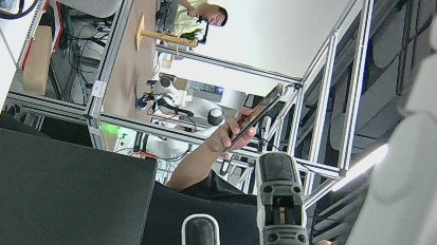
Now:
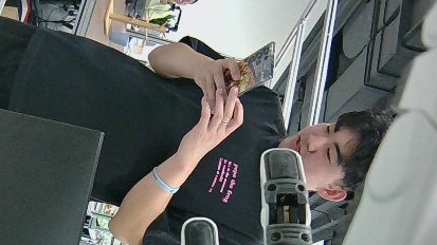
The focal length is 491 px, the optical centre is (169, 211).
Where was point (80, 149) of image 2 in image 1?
[134, 179]
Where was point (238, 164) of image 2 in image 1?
hidden
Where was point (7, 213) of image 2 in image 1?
out of view
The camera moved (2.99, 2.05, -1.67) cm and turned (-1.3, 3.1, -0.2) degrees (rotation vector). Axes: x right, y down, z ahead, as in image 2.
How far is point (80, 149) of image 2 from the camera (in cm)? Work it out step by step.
Same point in image 1: (134, 179)
Lens distortion: small
Without the rotation = (134, 179) rotated by (1.3, -3.1, 0.2) degrees = (107, 167)
Parallax in x = 107 - 80 = 27 px
Pixels from centre = 107 - 169 = -62 px
Depth = (focal length × move right - pixels from centre × move ahead) / parallax = (491 × 2.99 - (-62) × (-1.67)) / 27 = (1468.09 - 103.54) / 27 = 1364.55 / 27 = 50.5 cm
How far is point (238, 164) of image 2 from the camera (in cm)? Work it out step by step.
Same point in image 1: hidden, so can't triangulate
Estimated depth ≈ 125.2 cm
